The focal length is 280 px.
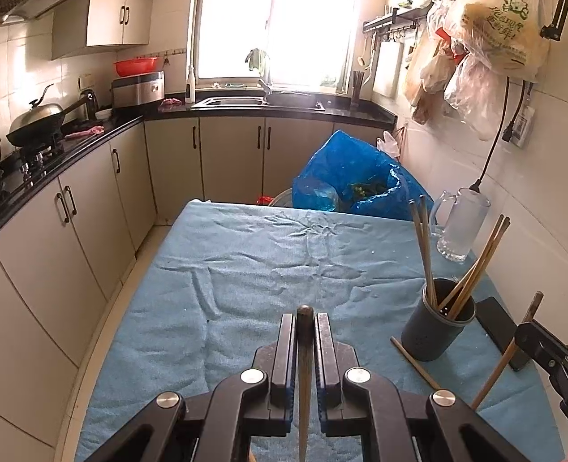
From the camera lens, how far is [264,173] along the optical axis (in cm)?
156.4

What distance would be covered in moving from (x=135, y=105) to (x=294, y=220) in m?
1.30

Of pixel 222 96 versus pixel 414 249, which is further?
pixel 222 96

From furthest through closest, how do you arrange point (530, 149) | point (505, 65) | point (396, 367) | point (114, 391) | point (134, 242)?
point (134, 242) > point (530, 149) > point (505, 65) > point (396, 367) > point (114, 391)

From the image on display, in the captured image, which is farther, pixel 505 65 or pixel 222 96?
pixel 222 96

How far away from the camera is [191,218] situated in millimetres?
587

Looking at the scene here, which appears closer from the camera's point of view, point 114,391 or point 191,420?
point 191,420

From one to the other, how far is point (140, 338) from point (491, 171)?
2.973 ft

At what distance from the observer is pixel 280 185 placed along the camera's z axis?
63.18 inches

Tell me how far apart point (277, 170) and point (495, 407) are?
1477 millimetres

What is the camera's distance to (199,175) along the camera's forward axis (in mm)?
1580

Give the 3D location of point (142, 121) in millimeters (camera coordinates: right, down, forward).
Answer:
(-826, -640, 1355)

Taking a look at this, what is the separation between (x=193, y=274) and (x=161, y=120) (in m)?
1.29

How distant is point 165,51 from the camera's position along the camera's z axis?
1.57 m

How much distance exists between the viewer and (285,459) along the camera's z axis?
221 millimetres

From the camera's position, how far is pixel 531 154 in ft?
1.47

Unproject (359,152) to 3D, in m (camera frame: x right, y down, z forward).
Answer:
(0.235, -0.253, 0.828)

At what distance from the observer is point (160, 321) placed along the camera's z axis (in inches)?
14.22

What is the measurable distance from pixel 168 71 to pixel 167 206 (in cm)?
102.0

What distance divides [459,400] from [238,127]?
1516 mm

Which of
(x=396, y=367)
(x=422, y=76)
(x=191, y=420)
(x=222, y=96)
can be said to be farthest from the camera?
(x=222, y=96)

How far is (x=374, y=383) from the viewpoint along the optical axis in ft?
0.23

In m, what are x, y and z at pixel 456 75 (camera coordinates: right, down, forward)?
(0.461, -0.444, 0.560)
